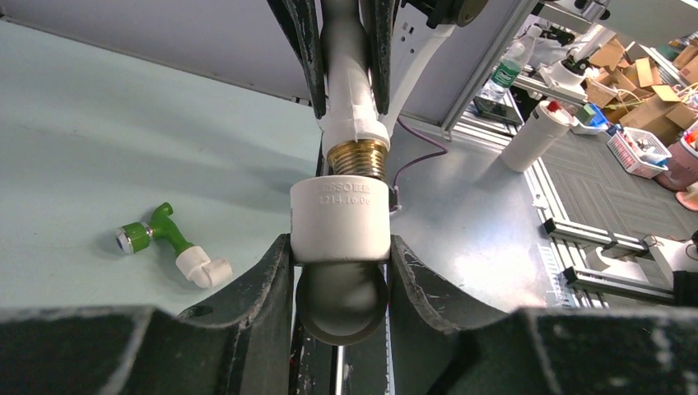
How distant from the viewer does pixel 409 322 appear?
8.6 cm

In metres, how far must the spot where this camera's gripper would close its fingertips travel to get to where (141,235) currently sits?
0.416

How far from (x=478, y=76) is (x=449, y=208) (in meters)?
0.323

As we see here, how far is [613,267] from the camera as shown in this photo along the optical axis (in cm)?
76.1

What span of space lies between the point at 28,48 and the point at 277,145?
489 millimetres

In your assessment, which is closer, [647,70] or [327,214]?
[327,214]

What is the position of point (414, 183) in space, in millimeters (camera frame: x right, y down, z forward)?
(131, -30, 740)

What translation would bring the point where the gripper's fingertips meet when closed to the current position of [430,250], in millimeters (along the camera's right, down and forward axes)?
(144, 76, 488)

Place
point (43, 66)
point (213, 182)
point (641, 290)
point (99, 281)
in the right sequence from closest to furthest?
point (99, 281), point (213, 182), point (43, 66), point (641, 290)

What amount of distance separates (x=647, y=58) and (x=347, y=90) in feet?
16.334

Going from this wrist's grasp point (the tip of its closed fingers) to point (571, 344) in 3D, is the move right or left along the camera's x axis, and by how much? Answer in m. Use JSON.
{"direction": "right", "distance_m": 0.023}

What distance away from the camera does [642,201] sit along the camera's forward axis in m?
2.770

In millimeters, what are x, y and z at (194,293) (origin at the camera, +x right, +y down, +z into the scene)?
(-208, 126, 468)

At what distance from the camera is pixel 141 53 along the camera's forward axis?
0.799 m

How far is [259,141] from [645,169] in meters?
3.558

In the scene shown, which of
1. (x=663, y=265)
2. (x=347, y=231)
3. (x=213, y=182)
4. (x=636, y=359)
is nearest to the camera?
(x=636, y=359)

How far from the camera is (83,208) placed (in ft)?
1.614

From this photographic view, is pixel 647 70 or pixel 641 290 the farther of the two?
pixel 647 70

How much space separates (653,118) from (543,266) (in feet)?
11.564

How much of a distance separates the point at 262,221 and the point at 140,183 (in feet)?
0.637

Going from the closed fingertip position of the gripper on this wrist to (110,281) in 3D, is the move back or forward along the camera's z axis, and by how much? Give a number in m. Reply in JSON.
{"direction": "forward", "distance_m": 0.295}

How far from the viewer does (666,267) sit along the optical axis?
77.2 cm

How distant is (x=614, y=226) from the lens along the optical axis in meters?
2.413

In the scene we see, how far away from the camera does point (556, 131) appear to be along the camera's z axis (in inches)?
30.74

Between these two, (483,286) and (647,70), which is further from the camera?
(647,70)

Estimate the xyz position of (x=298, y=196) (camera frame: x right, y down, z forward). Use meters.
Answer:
(-0.018, -0.001, 0.123)

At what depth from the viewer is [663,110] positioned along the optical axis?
3.117m
